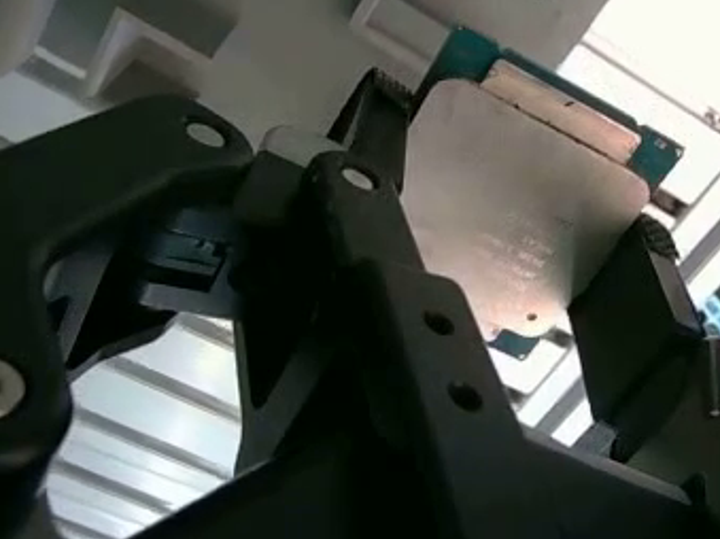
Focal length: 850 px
Question: Identify whichever of the spot at pixel <94, 145> and the cpu at <519, 200> lies farther from the camera.
Answer: the cpu at <519, 200>

Question: For the spot at pixel <236, 15> and the spot at pixel <402, 185>, which is farther from the camera?
Answer: the spot at pixel <236, 15>

Question: the depth at the spot at pixel <64, 279>?
Answer: 90 millimetres

Question: Where along the depth axis is the spot at pixel <9, 117>, counting from the camera?
Answer: 342 millimetres

Question: Need depth of the spot at pixel <60, 211> from the camera.
Answer: 88 millimetres

Question: how far away is the spot at pixel <9, 117> from the cpu at <519, 200>
Answer: 262 millimetres

